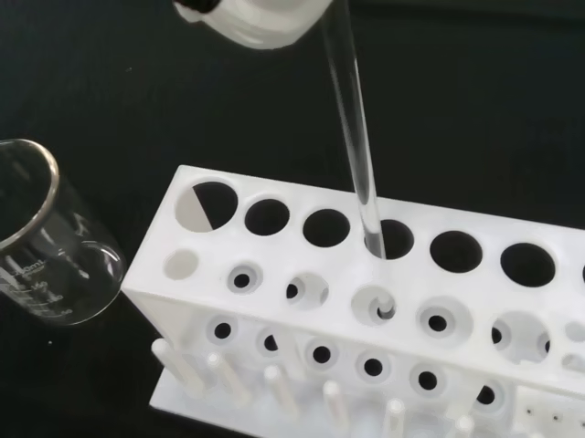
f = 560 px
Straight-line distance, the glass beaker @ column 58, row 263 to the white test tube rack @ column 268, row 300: 122 millimetres.
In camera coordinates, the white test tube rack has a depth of 236 millimetres.
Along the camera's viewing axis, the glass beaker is 289 millimetres out.
